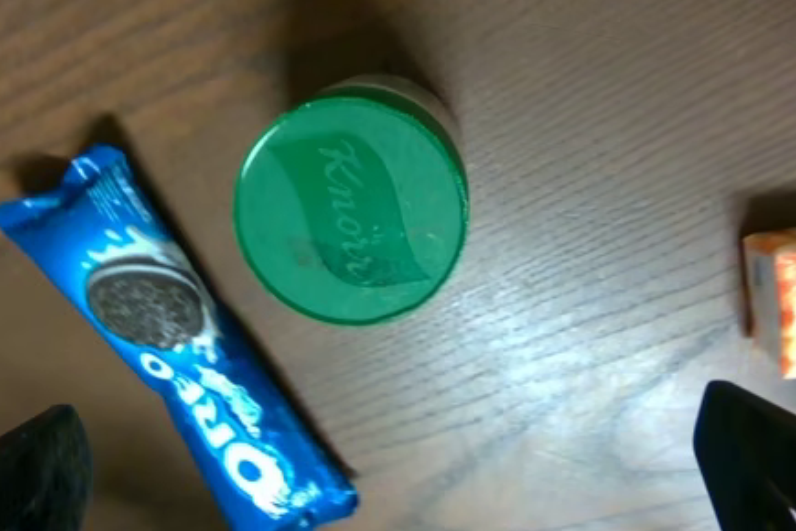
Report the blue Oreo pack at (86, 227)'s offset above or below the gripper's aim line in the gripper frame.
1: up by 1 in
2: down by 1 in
2

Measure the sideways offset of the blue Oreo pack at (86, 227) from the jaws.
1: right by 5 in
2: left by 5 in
2

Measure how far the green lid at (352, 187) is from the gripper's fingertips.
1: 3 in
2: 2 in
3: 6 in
1

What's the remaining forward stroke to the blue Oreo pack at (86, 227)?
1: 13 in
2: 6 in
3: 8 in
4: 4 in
2

